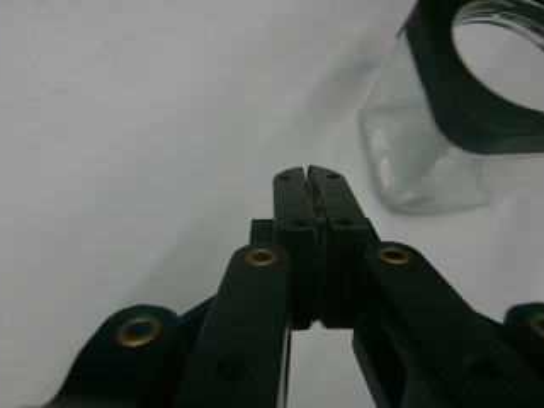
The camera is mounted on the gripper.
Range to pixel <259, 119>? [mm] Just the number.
208
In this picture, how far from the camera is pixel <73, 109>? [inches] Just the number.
7.8
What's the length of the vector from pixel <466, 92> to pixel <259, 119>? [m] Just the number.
0.111
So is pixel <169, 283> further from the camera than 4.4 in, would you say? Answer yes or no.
Yes
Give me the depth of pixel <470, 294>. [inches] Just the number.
7.2
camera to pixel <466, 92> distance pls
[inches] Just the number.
4.9
